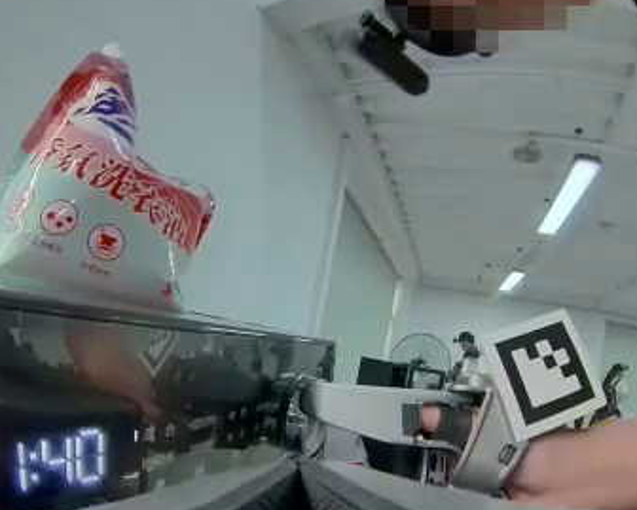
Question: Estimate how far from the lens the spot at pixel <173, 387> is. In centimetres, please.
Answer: approx. 10.6 centimetres

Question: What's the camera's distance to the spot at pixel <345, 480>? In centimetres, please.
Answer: approx. 7.5 centimetres

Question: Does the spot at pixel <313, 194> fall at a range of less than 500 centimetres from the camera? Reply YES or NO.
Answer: YES

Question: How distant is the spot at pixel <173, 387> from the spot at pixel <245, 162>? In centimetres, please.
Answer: approx. 126.2 centimetres

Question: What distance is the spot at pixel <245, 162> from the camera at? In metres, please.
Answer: approx. 1.251 metres

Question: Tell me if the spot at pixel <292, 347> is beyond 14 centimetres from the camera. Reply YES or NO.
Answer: YES

